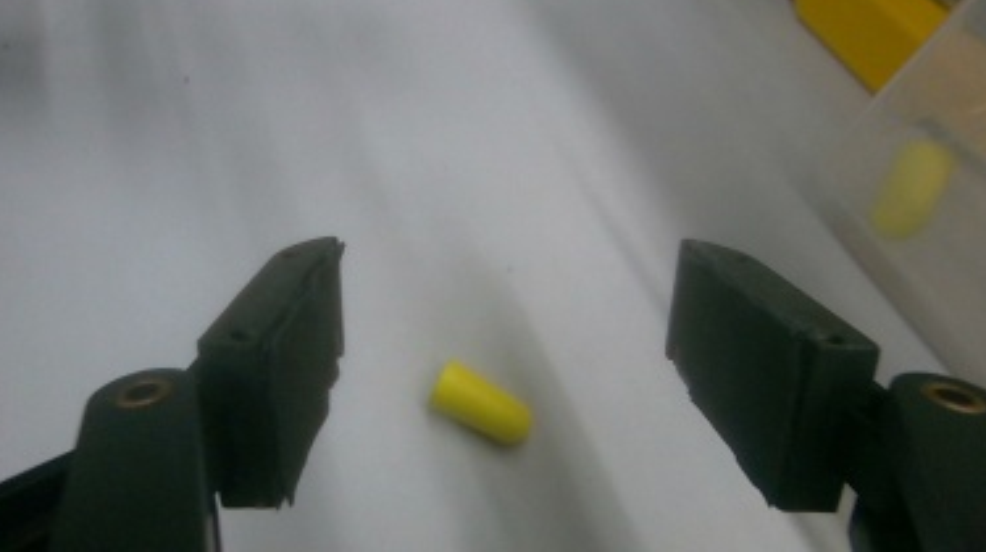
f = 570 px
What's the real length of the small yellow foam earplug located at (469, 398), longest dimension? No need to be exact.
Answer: 1 in
